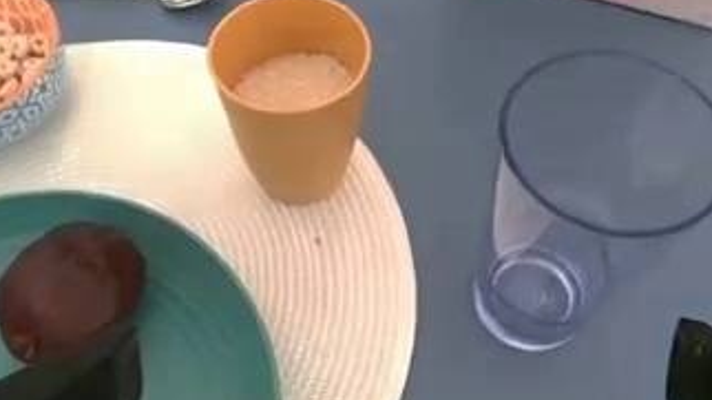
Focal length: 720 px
Point (x=259, y=162) is at a depth of 0.380 m.
With point (x=600, y=107) set to zero depth, point (x=330, y=383) sits at 0.054 m.
Looking through the camera, point (x=208, y=89) is about 0.468 m away.
Depth comparison of point (x=662, y=40) and point (x=171, y=297): the farther is point (x=662, y=40).
